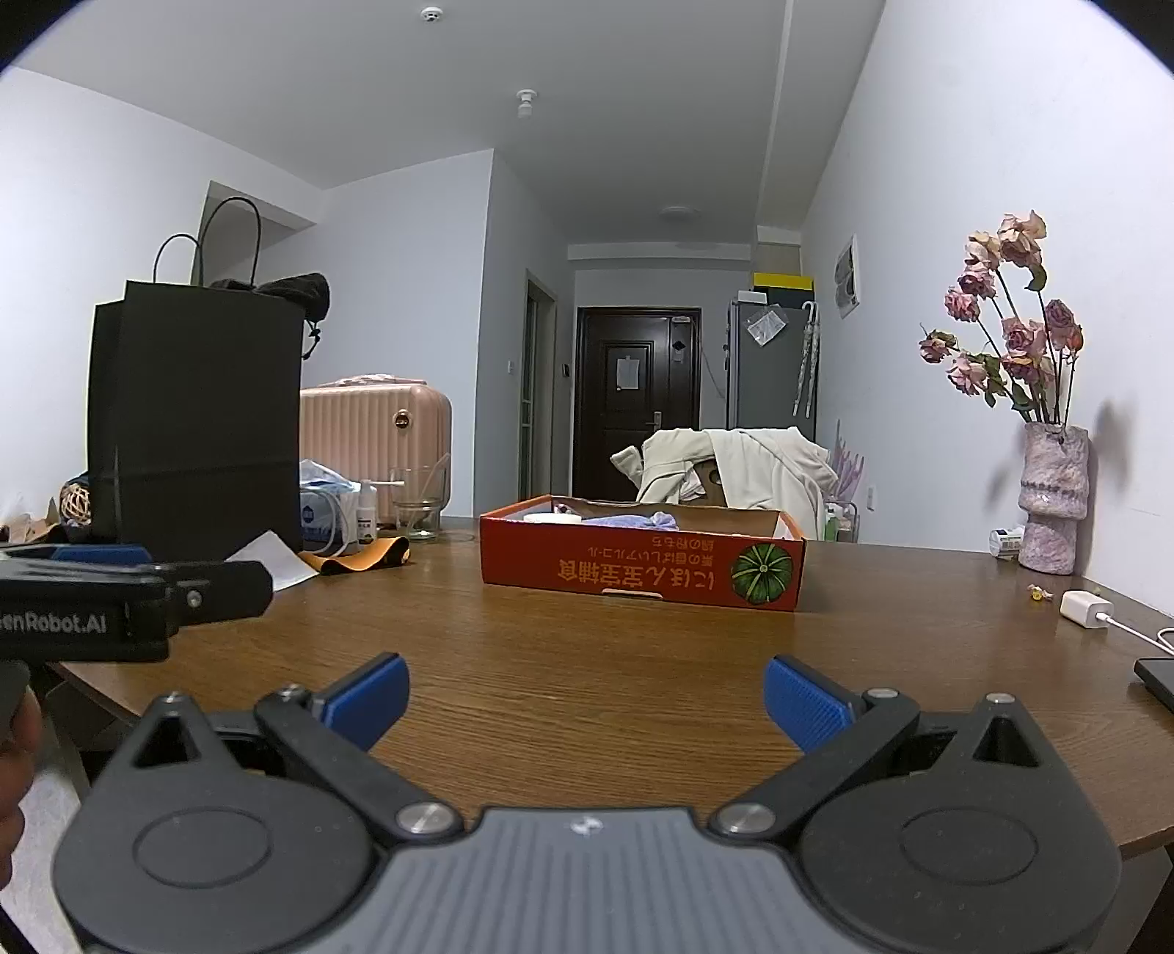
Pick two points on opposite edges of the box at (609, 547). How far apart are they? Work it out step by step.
Real span ≈ 32.3 cm
Edges: (480, 538), (802, 562)
Span in the image = sqrt((802 - 480)^2 + (562 - 538)^2) = 323 px
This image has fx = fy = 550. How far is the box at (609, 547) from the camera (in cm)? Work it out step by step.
Depth = focal length * real span / span in the image = 550 * 32.3 / 323 = 55.0 cm
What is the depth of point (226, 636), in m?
0.367
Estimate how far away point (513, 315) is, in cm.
348.7
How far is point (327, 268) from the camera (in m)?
3.071
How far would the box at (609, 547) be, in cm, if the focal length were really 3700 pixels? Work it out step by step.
Depth = focal length * real span / span in the image = 3700 * 32.3 / 323 = 370.0 cm
